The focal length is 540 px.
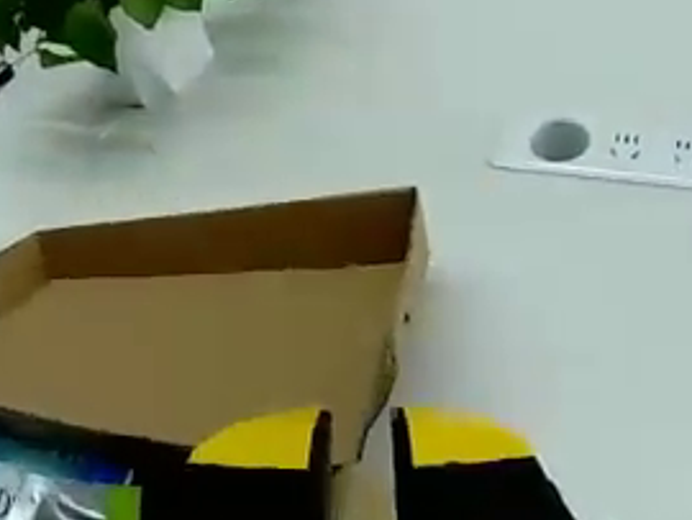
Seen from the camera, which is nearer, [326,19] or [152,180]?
[152,180]

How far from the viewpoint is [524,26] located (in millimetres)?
430

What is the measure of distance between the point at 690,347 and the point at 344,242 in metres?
0.192

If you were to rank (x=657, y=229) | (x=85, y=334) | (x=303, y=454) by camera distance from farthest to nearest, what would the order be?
1. (x=85, y=334)
2. (x=657, y=229)
3. (x=303, y=454)

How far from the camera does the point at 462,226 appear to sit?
0.317 meters

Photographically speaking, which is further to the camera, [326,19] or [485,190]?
[326,19]

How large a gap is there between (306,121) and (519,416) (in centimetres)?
30.5

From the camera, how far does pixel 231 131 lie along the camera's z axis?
1.568ft

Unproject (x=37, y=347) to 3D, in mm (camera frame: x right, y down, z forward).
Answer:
(-185, 59, 287)

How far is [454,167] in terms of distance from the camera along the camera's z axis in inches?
13.78

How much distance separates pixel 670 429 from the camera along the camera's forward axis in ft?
0.659

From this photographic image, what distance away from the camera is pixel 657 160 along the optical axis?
0.955 ft

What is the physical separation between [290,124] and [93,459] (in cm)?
31.8

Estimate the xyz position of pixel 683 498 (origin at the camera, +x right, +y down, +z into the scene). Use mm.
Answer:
(138, 107, 180)

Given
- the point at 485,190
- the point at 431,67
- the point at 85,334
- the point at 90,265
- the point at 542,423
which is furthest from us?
the point at 431,67

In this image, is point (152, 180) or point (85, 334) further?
point (152, 180)

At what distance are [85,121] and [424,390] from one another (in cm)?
57.7

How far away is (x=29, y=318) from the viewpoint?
32.4cm

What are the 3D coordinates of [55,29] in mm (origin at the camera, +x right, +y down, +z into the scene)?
(-296, -219, 449)

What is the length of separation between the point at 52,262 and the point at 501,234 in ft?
1.063

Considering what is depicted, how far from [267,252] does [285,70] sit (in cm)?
27.5

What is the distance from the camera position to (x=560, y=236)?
0.286 meters

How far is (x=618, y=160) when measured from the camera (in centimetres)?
30.4
